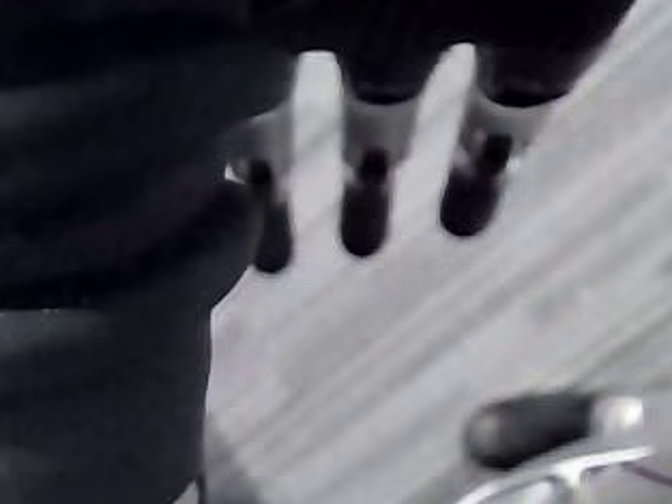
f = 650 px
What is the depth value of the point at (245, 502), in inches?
23.2 inches.

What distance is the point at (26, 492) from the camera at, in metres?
0.064 metres.

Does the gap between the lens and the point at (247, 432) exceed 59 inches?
No.

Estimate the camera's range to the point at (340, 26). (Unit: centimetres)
8.8 centimetres.

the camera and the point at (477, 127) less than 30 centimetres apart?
Yes.

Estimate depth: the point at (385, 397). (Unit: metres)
0.568 metres.

